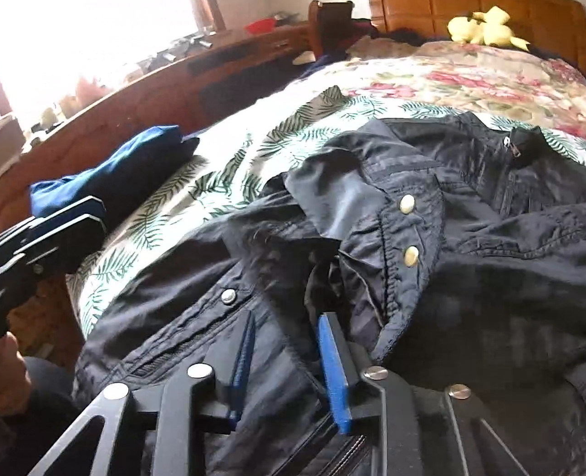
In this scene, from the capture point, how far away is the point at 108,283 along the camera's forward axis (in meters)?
0.296

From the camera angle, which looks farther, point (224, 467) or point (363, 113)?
point (363, 113)

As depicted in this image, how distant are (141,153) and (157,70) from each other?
83.5cm

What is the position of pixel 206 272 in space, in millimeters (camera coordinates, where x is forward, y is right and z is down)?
(252, -81, 32)

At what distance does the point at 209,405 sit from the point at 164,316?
179 millimetres

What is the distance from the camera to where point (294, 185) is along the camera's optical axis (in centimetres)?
32.4

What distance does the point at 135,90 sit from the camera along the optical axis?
90.2cm

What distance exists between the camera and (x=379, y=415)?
61mm

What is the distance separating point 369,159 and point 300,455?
13.06 inches

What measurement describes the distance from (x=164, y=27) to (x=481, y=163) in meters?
1.896

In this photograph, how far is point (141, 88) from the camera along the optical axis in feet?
3.013

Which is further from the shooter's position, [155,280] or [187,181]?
[187,181]

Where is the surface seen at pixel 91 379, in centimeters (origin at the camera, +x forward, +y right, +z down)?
(18.4, -18.7, 13.0)

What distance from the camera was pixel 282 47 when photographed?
1450 mm

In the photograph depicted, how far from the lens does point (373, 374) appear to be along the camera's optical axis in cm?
7.5

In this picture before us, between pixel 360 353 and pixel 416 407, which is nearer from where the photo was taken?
pixel 416 407

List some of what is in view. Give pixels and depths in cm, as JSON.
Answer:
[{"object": "blue garment", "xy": [112, 163], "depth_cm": 40.9}, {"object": "black jacket", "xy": [521, 236], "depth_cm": 20.0}]

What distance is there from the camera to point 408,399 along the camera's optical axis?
62mm
